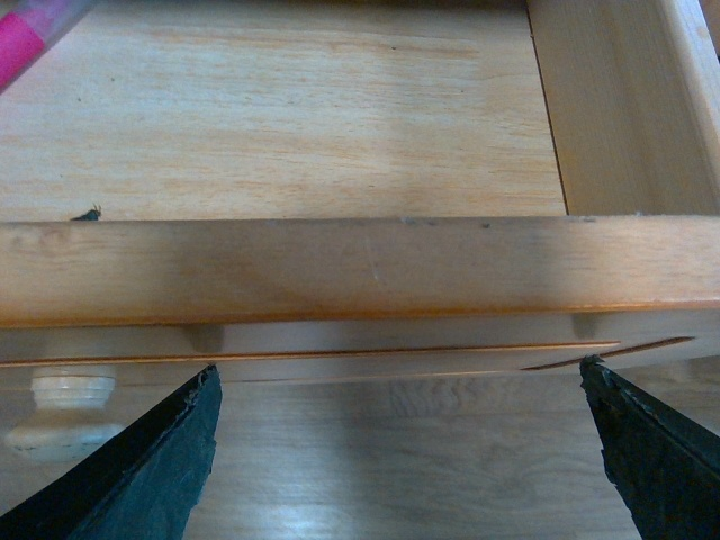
**Question:** At which pixel can you see the marker, and how far away, in centimeters?
**Answer:** (28, 38), 19.9 cm

**Question:** Gripper needs to face the can at (318, 191). What's the shift across and up/down? [centimeters] Use signs: + is left and down.
**Answer:** not in view

